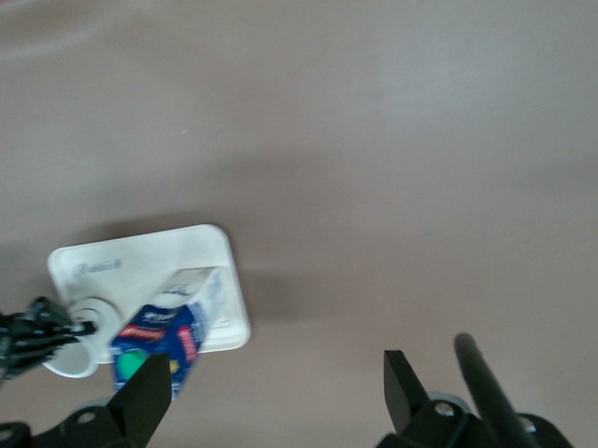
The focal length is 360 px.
**Need the closer of pixel x=459, y=169 and pixel x=434, y=380 to the camera. Answer in a sentence.**
Pixel x=459, y=169 is in front.

**Estimate the camera's range to pixel x=288, y=152. [inches] Answer in a sentence.**
That's 20.6in.

**So how far away from us is pixel x=539, y=340 in this picture? [inches] Tell me briefly.**
Looks like 22.4in.

**Pixel x=326, y=257 — depth? [inches] Tell me briefly.**
Somewhere near 22.2in.

